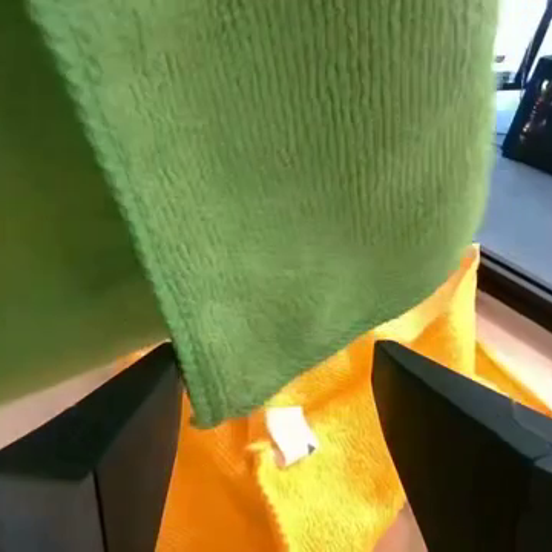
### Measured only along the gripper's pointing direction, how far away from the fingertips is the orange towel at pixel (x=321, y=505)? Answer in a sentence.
The approach-axis offset between the TCP and the orange towel is 0.059 m.

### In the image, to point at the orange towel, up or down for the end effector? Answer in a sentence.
In the gripper's camera frame, the direction toward the orange towel is down.

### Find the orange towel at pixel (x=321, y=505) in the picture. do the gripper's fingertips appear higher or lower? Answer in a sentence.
In the picture, the gripper's fingertips appear higher than the orange towel at pixel (x=321, y=505).

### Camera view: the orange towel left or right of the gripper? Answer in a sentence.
To grasp the orange towel, the jaws have to slide right.

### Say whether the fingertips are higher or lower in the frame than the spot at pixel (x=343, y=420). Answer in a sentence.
In the frame, the fingertips appear higher than the spot at pixel (x=343, y=420).

